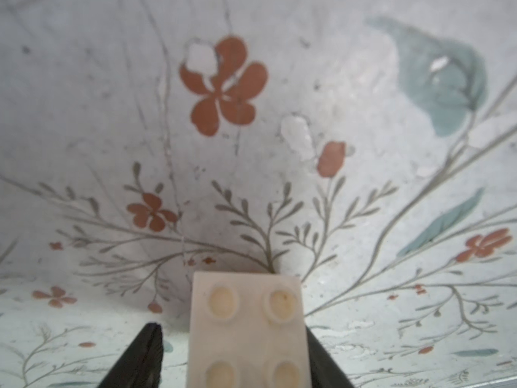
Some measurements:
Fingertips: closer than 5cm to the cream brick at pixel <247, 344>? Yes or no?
Yes.
